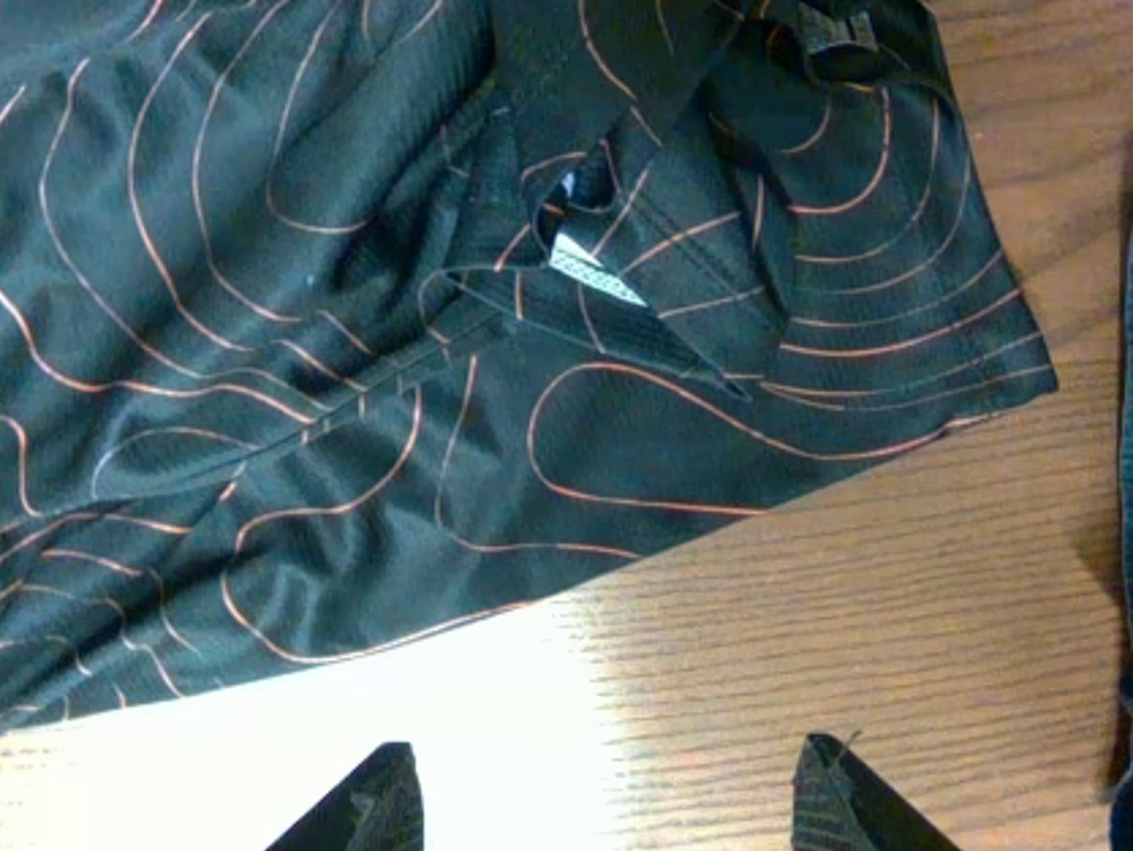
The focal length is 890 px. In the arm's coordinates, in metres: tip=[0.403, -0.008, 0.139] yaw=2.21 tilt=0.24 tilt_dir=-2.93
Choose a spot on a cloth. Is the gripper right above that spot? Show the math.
Cloth: at (305, 314)
Spot straight below the gripper: (550, 496)
Gap right in the picture ≈ -0.062 m
Gap up in the picture ≈ 0.049 m
Picture right, in the arm's axes = (cos(yaw), sin(yaw)) = (cos(2.21), sin(2.21)) = (-0.597, 0.803)
Picture up, in the arm's axes = (-sin(yaw), cos(yaw)) = (-0.803, -0.597)
Move = gap right × picture right + gap up × picture up = -0.062 × (-0.597, 0.803) + 0.049 × (-0.803, -0.597) = (-0.002, -0.079) m
Goal = tip + move = (0.403, -0.008) + (-0.002, -0.079) = (0.401, -0.087) m
Length of the move = √((-0.002)² + (-0.079)²) = 0.079 m
Lined up (within 0.02 m)? 0.079 ≥ 0.02, so no
